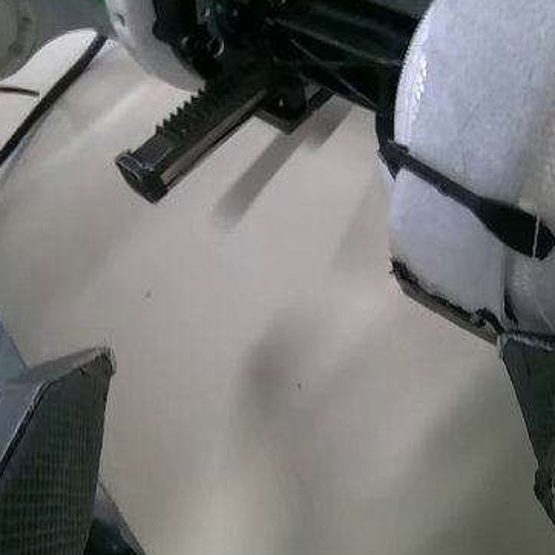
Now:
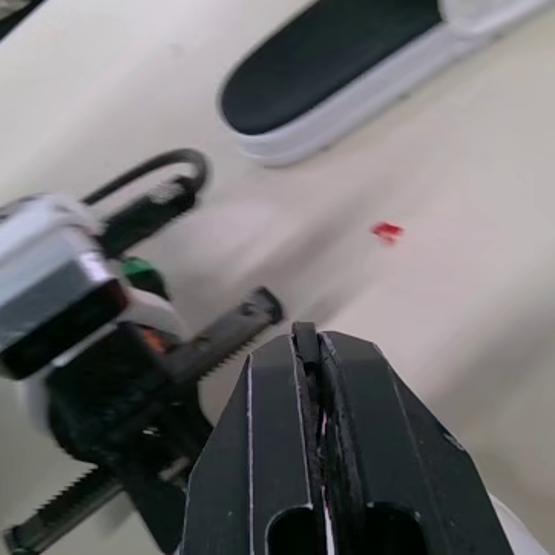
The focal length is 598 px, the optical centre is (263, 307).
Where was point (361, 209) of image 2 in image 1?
out of view
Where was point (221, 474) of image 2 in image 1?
on the gripper
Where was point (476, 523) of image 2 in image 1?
on the gripper
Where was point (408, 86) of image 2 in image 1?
out of view
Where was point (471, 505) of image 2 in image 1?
on the gripper
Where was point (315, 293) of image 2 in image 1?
out of view
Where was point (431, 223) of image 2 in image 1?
out of view
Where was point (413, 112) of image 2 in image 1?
out of view
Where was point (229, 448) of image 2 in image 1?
on the gripper
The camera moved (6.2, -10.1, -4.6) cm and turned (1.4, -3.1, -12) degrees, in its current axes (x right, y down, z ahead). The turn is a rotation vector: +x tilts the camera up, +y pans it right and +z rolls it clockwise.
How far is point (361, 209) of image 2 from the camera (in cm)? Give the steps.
Same point in image 1: out of view, so can't triangulate
Estimated depth ~ 27.5 cm
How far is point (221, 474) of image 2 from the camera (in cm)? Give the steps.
Same point in image 1: it moves with the camera, so can't triangulate
Estimated depth ~ 6.8 cm
